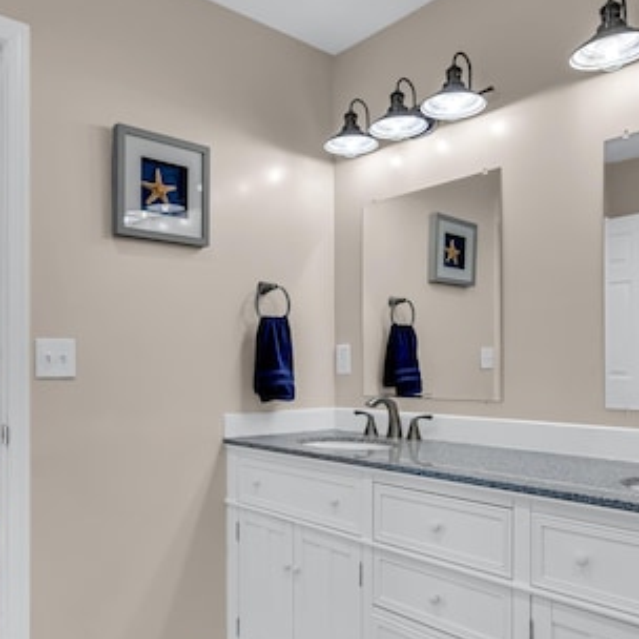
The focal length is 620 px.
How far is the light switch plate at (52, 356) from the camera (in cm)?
193.7
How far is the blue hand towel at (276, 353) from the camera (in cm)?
236.5
